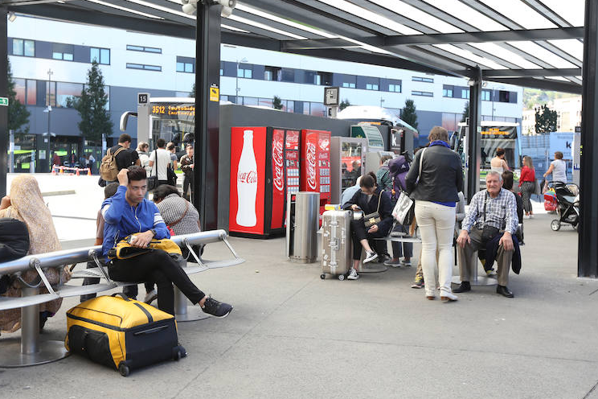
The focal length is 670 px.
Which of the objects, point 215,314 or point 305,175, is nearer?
point 215,314

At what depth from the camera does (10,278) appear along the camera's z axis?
5.01 meters

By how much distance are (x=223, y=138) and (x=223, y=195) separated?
3.41 ft

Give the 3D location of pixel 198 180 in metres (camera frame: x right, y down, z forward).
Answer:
(-1.73, -0.32, 11.52)

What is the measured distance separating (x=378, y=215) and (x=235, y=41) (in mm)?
8626

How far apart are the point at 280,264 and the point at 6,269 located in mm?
4931

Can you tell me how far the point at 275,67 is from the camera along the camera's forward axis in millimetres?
59878

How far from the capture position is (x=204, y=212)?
37.7 ft

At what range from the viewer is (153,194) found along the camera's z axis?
6.86 meters

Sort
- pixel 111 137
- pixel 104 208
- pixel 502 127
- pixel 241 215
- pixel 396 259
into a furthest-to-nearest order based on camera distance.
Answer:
pixel 111 137 → pixel 502 127 → pixel 241 215 → pixel 396 259 → pixel 104 208

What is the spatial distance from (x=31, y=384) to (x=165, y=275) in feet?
4.71

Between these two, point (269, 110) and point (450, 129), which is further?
point (450, 129)

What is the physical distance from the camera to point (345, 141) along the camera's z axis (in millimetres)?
14137

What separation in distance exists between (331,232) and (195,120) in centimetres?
416

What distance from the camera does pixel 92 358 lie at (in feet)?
15.7

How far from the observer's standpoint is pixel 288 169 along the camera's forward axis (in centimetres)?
1238

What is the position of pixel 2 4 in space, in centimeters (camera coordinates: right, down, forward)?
(-598, -394, 1365)

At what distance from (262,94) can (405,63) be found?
40370mm

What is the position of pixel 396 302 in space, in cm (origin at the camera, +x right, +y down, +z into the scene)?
(101, 107, 694)

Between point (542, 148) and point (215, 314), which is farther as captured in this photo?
point (542, 148)

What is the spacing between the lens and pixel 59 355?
4950 millimetres

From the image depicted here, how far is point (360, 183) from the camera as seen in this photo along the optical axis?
886cm

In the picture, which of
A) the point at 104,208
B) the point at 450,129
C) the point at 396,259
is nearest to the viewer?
the point at 104,208
